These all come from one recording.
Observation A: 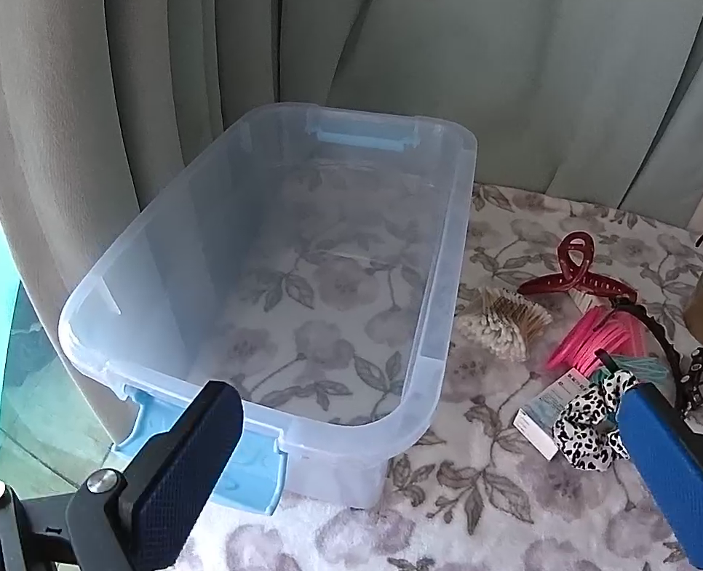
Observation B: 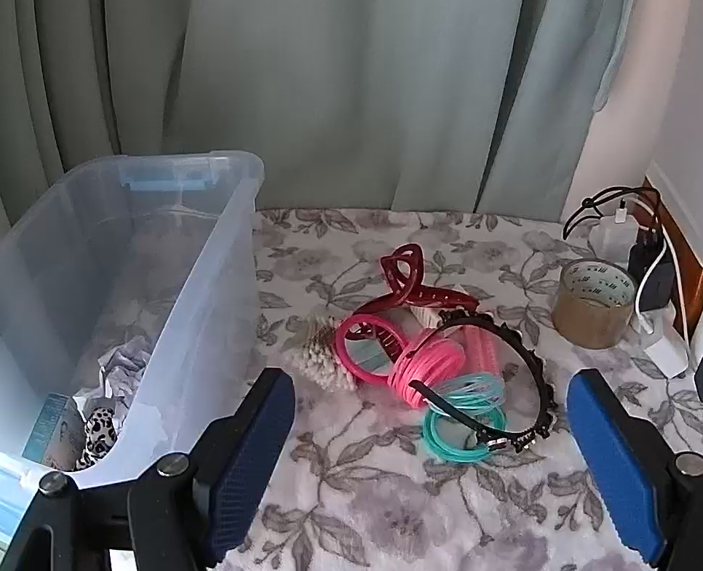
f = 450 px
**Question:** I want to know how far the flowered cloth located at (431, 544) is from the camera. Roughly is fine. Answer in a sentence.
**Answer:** Measured from the camera, the flowered cloth located at (431, 544) is 27 cm away.

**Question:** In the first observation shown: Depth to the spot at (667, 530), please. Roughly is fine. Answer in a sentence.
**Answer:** The spot at (667, 530) is at a depth of 25 cm.

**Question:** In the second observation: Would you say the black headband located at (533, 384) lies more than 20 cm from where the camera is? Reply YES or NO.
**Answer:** YES

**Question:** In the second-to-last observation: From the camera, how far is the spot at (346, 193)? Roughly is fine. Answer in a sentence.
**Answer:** The distance between the lens and the spot at (346, 193) is 44 cm.

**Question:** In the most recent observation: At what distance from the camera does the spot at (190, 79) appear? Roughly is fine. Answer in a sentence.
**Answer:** The camera is separated from the spot at (190, 79) by 45 cm.

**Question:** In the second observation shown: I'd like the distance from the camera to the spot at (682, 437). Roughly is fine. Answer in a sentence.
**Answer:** The depth of the spot at (682, 437) is 30 cm.

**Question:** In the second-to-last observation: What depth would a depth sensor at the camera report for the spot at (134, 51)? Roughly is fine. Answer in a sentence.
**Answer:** The z-distance from the camera to the spot at (134, 51) is 25 cm.

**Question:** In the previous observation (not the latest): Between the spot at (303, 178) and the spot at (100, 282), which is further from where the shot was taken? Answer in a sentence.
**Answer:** Of the two, the spot at (100, 282) and the spot at (303, 178), the farther is the spot at (303, 178).

